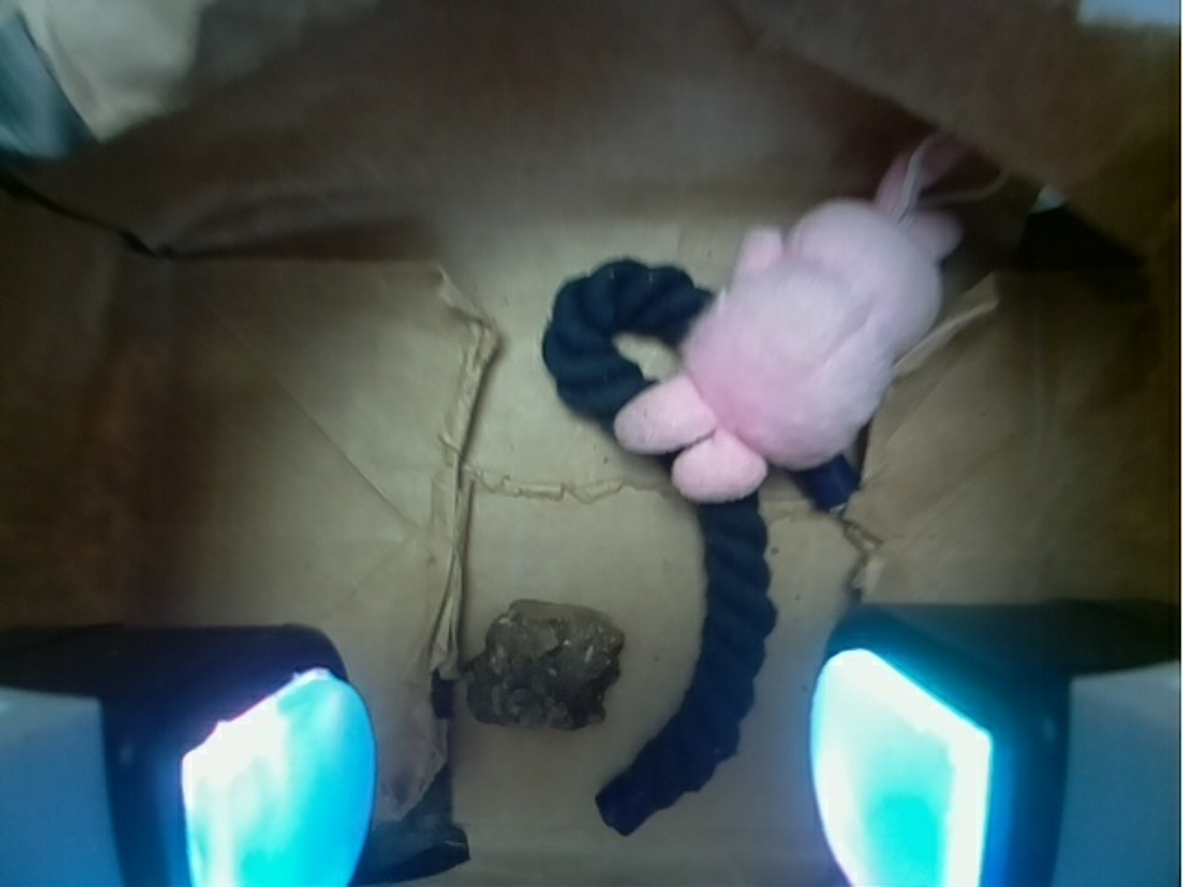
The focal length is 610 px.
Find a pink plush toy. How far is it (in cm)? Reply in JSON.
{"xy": [790, 355], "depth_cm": 11.6}
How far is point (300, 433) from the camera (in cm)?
16.5
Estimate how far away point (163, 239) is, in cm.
15.4
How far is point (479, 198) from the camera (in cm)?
16.1
